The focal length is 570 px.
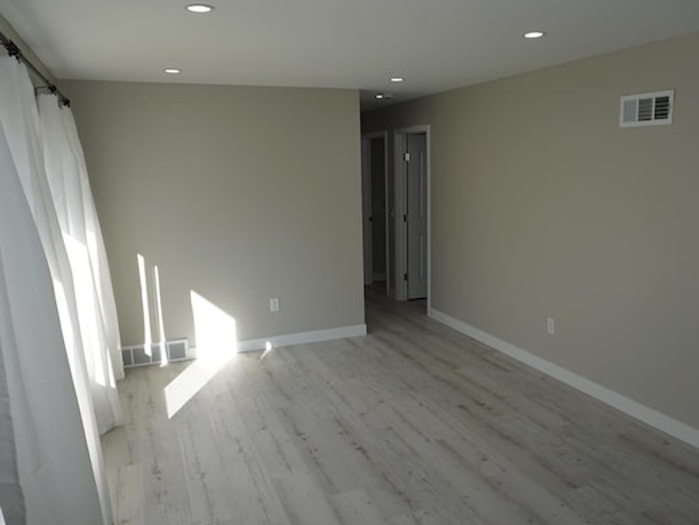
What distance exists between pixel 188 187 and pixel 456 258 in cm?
266

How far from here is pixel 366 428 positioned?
12.1ft

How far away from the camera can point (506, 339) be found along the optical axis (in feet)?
16.5

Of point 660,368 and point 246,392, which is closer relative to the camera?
point 660,368

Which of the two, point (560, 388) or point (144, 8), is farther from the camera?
point (560, 388)

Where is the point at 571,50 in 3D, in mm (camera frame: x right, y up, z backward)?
(1430, 1365, -3620)

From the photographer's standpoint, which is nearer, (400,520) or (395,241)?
(400,520)

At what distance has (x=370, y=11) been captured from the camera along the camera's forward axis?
8.76 ft

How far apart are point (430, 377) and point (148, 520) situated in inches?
94.8

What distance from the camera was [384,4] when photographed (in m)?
2.56

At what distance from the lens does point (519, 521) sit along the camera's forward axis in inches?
105

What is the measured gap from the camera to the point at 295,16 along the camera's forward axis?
2746mm

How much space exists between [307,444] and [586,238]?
7.90 feet

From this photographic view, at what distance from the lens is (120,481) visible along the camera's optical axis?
3152 millimetres

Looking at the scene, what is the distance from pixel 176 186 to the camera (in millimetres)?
4950

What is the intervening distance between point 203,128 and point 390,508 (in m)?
3.51

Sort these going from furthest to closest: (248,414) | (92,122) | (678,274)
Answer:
(92,122) > (248,414) > (678,274)

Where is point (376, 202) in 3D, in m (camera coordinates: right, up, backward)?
(0.39, 0.85, -8.13)

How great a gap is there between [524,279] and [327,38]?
262cm

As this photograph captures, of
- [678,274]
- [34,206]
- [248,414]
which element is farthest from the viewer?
[248,414]

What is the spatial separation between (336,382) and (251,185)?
194 centimetres

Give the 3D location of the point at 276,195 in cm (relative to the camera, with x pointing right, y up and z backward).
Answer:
(-66, 61, -526)

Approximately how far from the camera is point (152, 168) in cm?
487
